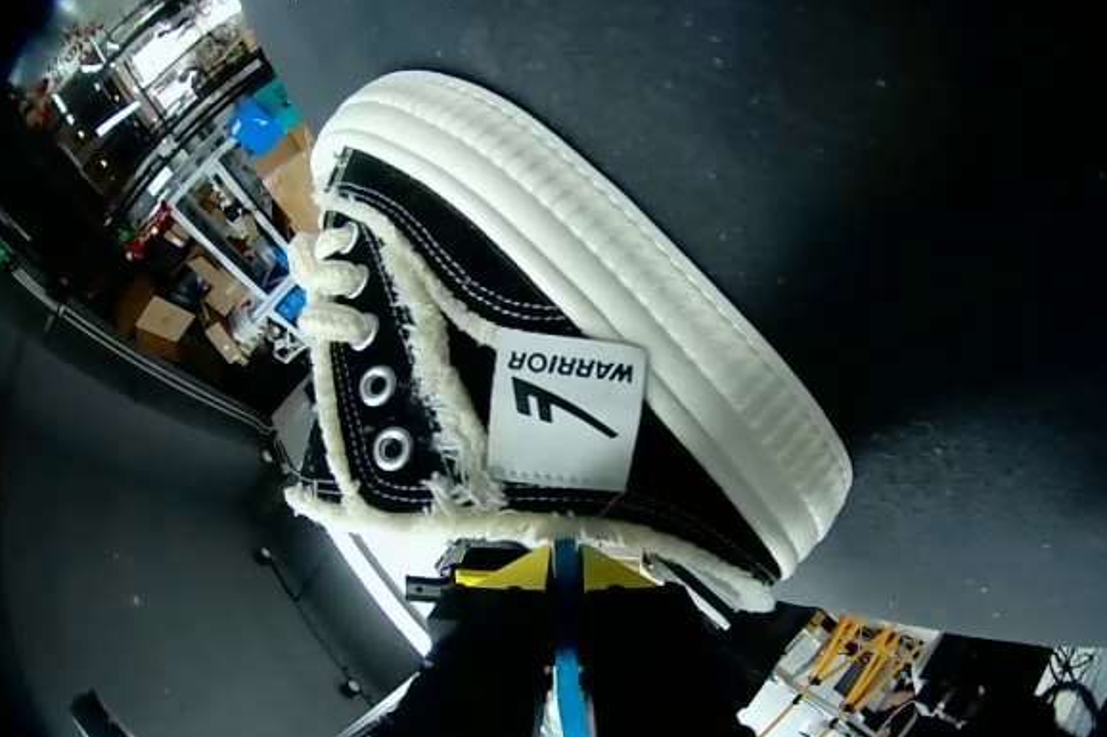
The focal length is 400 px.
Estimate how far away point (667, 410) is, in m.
0.092
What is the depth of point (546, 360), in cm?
9.4
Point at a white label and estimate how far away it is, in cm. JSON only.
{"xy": [567, 393], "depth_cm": 9.3}
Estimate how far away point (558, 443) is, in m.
0.094
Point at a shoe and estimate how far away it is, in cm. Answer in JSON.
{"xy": [475, 238], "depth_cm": 9.7}
